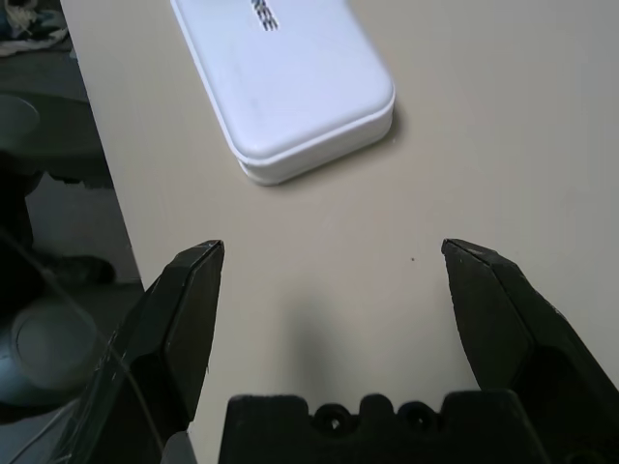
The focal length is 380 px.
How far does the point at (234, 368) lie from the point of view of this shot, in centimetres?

17 cm

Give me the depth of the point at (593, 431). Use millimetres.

67 mm

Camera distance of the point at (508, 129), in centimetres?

20 cm

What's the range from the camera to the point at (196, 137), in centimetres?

21 cm

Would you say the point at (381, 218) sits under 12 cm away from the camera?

No

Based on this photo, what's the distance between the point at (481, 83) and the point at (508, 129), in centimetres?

3 cm

